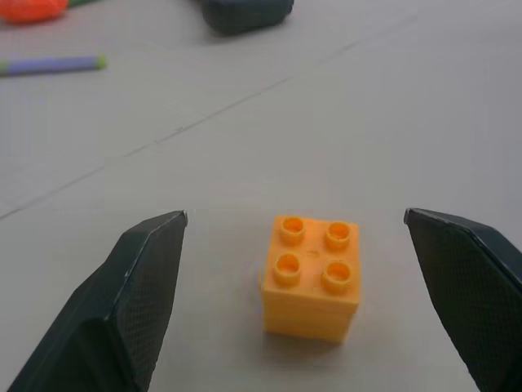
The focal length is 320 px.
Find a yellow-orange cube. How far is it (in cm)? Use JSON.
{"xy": [311, 289], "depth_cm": 10.9}
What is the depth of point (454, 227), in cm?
7.6
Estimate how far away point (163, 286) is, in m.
0.078
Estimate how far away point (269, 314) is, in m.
0.119
